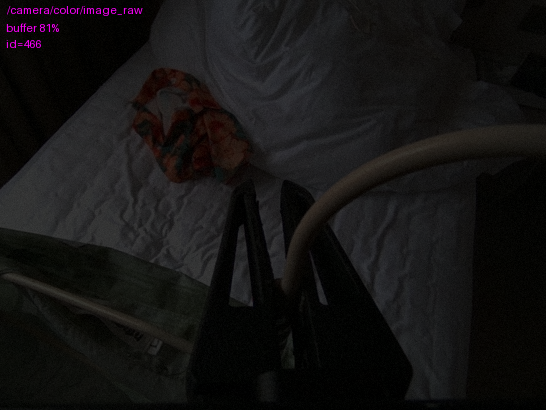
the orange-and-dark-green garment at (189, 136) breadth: 23.5 centimetres
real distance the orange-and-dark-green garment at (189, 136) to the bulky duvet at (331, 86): 37.2 centimetres
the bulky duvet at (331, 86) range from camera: 86.0 centimetres
